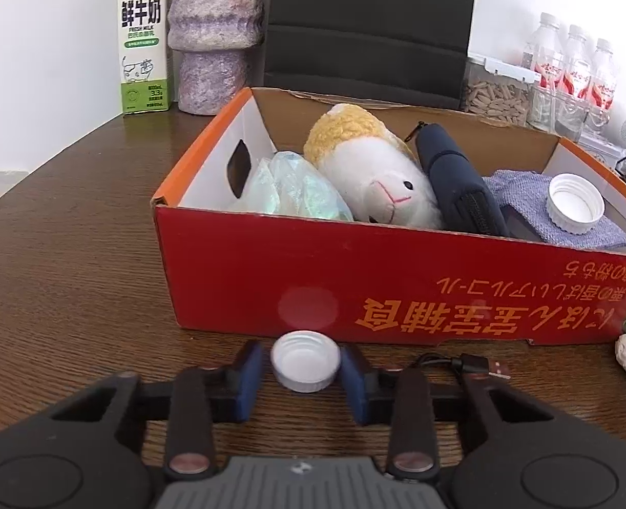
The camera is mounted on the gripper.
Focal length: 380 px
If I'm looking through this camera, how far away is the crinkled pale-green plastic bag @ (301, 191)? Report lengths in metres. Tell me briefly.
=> Looking through the camera, the crinkled pale-green plastic bag @ (301, 191) is about 0.162 m away.
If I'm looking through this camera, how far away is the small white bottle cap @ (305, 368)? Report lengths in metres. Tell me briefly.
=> Looking through the camera, the small white bottle cap @ (305, 368) is about 0.138 m away.
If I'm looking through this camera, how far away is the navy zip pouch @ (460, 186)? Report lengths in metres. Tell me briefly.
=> Looking through the camera, the navy zip pouch @ (460, 186) is about 0.175 m away.
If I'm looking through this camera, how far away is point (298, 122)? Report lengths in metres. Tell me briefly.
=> Looking through the camera, point (298, 122) is about 0.341 m away.
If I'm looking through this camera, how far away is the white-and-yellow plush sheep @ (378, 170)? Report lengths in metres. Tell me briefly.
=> Looking through the camera, the white-and-yellow plush sheep @ (378, 170) is about 0.206 m away.
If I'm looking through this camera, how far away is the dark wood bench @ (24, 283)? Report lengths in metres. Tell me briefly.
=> Looking through the camera, the dark wood bench @ (24, 283) is about 0.194 m away.
